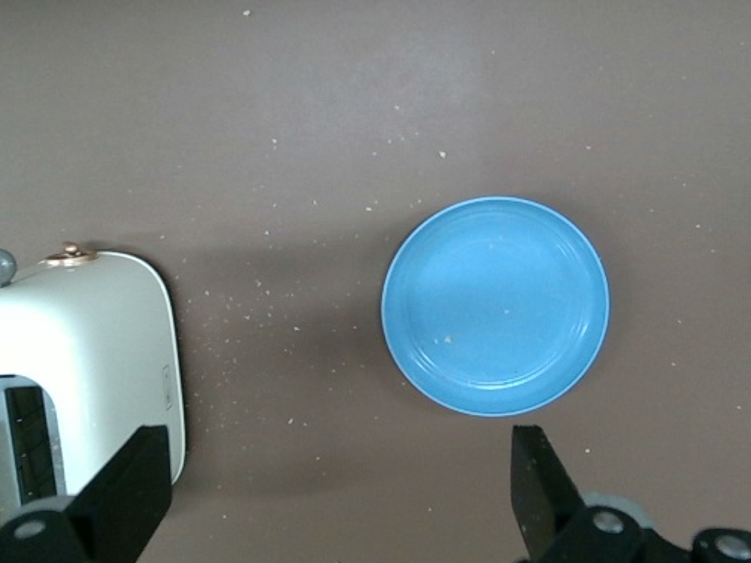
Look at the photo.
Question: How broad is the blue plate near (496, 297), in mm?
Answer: 199 mm.

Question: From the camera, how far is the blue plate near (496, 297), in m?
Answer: 0.523 m.

